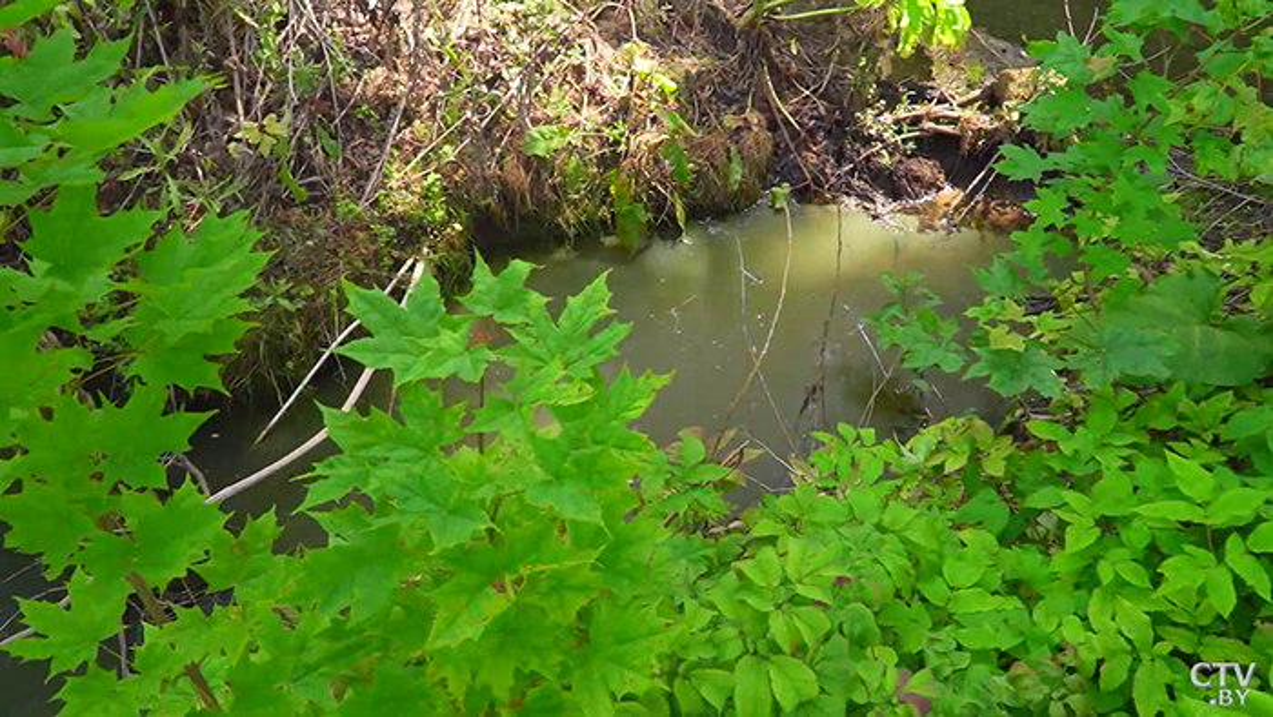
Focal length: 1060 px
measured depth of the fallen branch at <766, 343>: 3.06 meters
